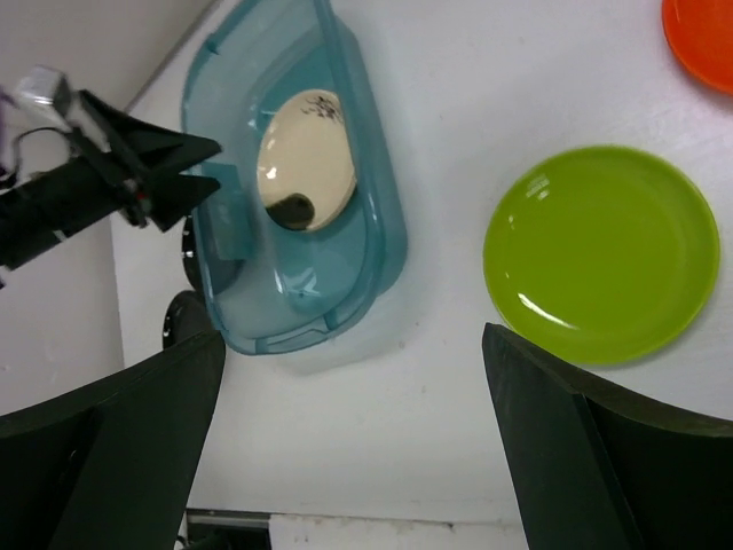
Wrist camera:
Estimate how far from the lens the surface at (149, 446) is.
Options: 7.0 cm | 13.8 cm | 9.8 cm | 19.4 cm
-> 9.8 cm
Depth reading at the surface at (206, 187)?
Options: 46.7 cm | 74.5 cm
-> 46.7 cm
The surface at (667, 391) nearer to the lens than the surface at (40, 337)?
Options: No | Yes
-> Yes
Please report the distance between the lens and the surface at (29, 323).
Options: 168.9 cm | 77.4 cm
-> 77.4 cm
How far into the scene is the surface at (517, 99), counting from the camera?
Options: 23.5 cm | 36.2 cm
-> 36.2 cm
how far away is the surface at (373, 297) from the camera in this shot
Options: 17.3 cm | 74.0 cm | 35.8 cm
-> 35.8 cm
